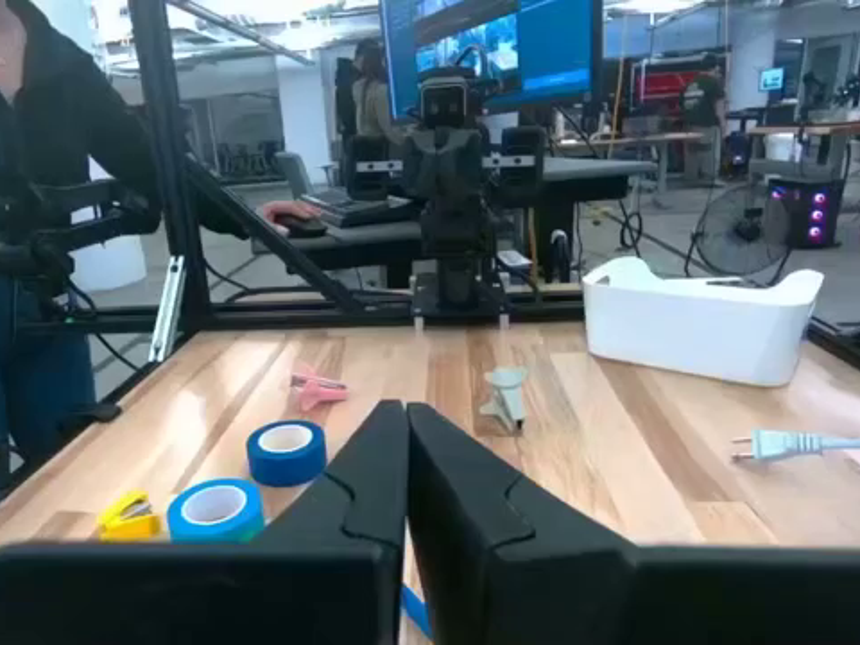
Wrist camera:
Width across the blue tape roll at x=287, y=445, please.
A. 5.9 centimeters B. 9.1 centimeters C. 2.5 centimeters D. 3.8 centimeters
A

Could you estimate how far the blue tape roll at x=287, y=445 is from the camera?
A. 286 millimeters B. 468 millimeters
B

